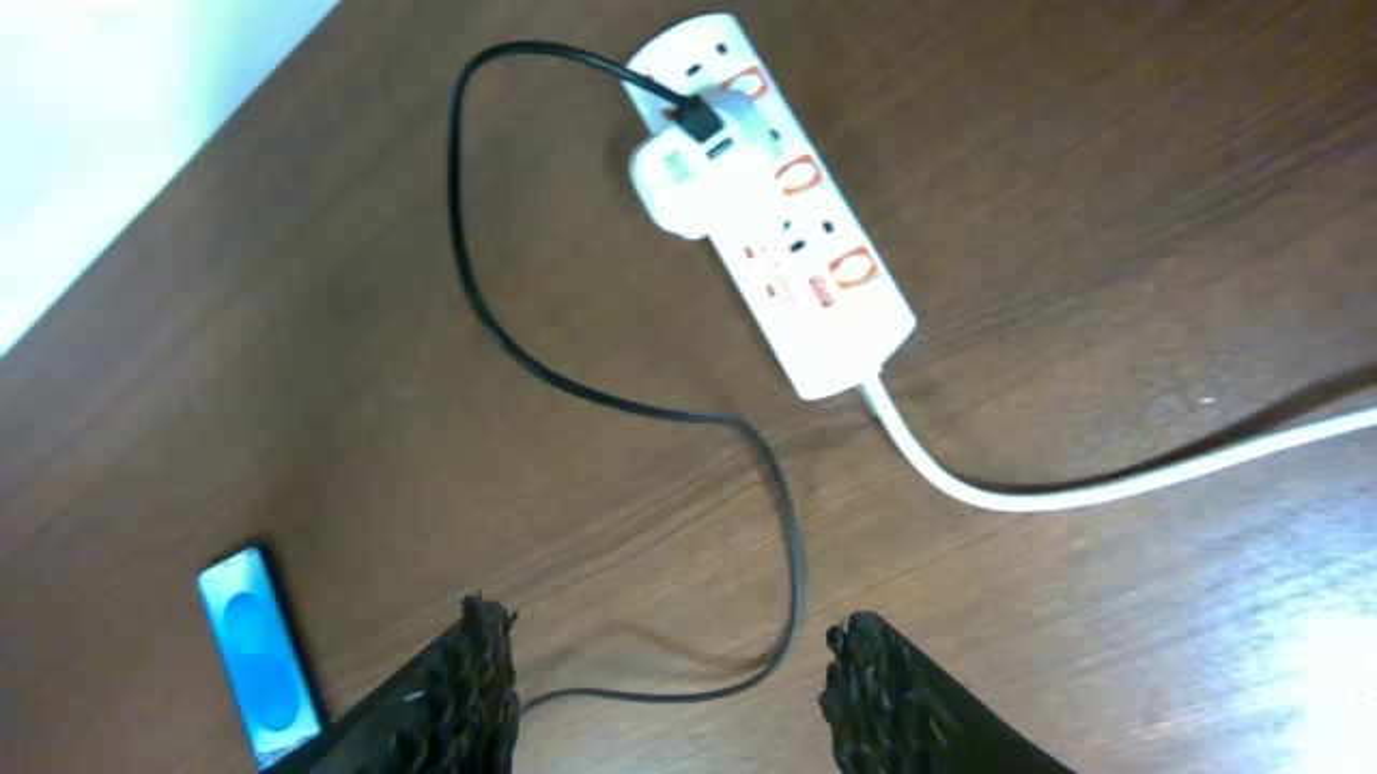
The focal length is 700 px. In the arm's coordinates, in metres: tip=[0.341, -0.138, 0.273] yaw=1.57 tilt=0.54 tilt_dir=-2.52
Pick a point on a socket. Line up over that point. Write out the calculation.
Socket: at (805, 265)
Spot straight below the gripper: (865, 453)
Offset right in the image ≈ -0.026 m
Offset up in the image ≈ 0.094 m
Image right, in the arm's axes = (cos(yaw), sin(yaw)) = (cos(1.57), sin(1.57)) = (0.001, 1.000)
Image up, in the arm's axes = (-sin(yaw), cos(yaw)) = (-1.000, 0.001)
Move = offset right × image right + offset up × image up = -0.026 × (0.001, 1.000) + 0.094 × (-1.000, 0.001) = (-0.094, -0.026) m
Target = tip + move = (0.341, -0.138) + (-0.094, -0.026) = (0.247, -0.164) m
Distance to move = √((-0.094)² + (-0.026)²) = 0.098 m
Already lined up (within 0.02 m)? 0.098 ≥ 0.02, so no
